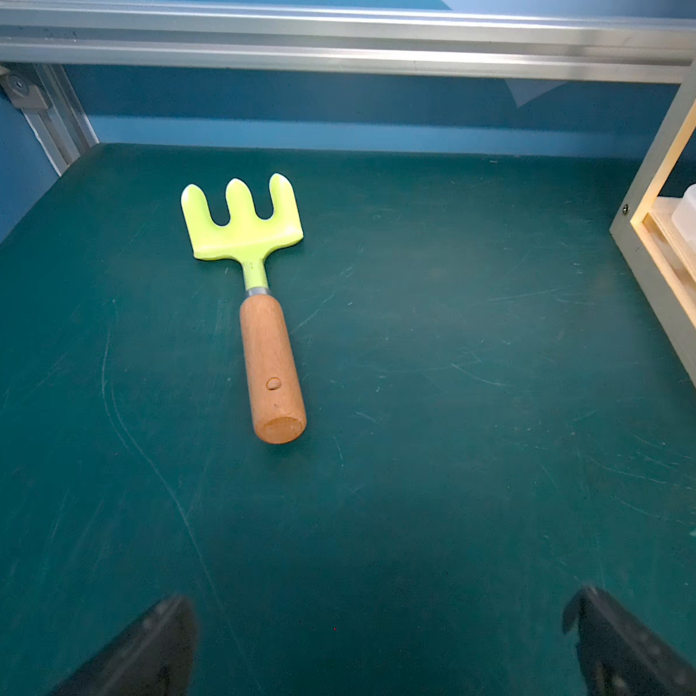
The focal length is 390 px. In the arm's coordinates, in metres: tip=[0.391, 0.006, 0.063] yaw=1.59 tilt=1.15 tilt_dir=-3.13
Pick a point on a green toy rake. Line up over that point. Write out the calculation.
Green toy rake: at (271, 361)
Spot straight below the gripper: (381, 627)
Gap right in the image ≈ -0.050 m
Gap up in the image ≈ 0.091 m
Image right, in the arm's axes = (cos(yaw), sin(yaw)) = (cos(1.59), sin(1.59)) = (-0.019, 1.000)
Image up, in the arm's axes = (-sin(yaw), cos(yaw)) = (-1.000, -0.019)
Move = gap right * image right + gap up * image up = -0.050 * (-0.019, 1.000) + 0.091 * (-1.000, -0.019) = (-0.090, -0.052) m
Goal = tip + move = (0.391, 0.006) + (-0.090, -0.052) = (0.301, -0.046) m
Distance to move = sqrt((-0.090)^2 + (-0.052)^2) = 0.104 m
Lined up to begin with (within 0.02 m)? 0.104 >= 0.02, so no
